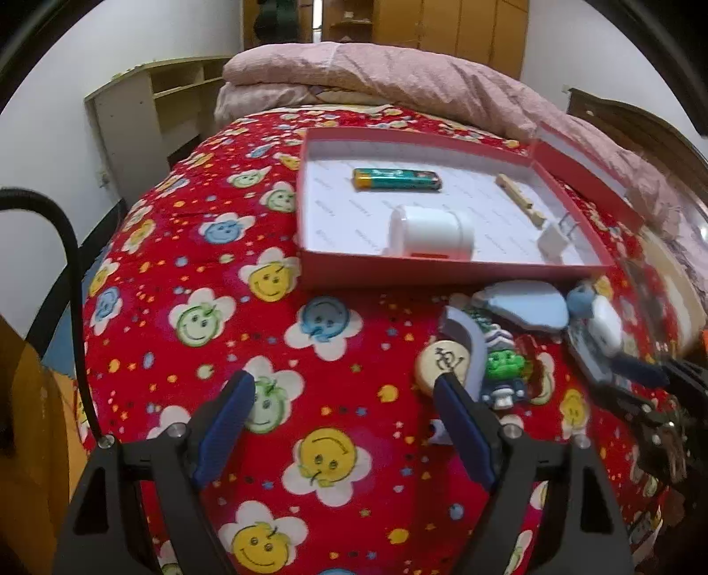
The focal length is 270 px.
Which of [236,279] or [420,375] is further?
[236,279]

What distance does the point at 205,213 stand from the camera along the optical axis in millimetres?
189

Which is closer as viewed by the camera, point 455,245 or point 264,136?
point 455,245

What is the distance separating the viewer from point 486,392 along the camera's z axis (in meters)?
0.124

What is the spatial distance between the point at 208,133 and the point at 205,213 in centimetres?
215.4

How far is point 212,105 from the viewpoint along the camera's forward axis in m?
1.455

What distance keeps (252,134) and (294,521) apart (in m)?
0.449

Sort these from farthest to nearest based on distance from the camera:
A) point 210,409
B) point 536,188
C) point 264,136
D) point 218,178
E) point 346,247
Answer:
point 264,136
point 536,188
point 218,178
point 346,247
point 210,409

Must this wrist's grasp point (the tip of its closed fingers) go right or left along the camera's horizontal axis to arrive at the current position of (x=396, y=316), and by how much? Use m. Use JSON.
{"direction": "right", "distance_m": 0.031}

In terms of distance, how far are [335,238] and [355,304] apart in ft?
0.169

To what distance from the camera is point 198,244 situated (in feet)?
0.557

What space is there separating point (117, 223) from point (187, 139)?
35.99 inches

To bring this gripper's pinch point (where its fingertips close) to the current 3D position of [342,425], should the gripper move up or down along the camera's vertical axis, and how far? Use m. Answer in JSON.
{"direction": "down", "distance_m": 0.023}

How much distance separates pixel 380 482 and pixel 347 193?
0.659 ft

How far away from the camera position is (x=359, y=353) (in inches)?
5.47

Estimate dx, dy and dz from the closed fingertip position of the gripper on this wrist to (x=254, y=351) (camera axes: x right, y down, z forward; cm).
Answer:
(-4.6, -0.9, 0.4)

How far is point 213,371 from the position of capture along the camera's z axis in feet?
0.411

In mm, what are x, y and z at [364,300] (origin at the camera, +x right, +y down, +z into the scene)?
(13, -1, 155)

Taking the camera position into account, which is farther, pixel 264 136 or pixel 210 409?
pixel 264 136

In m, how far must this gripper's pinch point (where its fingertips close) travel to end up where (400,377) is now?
0.030

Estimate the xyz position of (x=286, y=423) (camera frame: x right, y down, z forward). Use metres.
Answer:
(-0.026, 0.057, 0.118)

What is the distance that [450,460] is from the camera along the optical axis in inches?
4.32

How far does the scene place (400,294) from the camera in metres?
0.159

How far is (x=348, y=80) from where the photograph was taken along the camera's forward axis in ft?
1.705

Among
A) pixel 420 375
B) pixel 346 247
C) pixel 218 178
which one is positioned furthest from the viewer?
pixel 218 178

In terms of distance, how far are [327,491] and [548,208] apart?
0.345 meters

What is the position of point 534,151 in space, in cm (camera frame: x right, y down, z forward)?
(34.4, -27.1, 34.0)
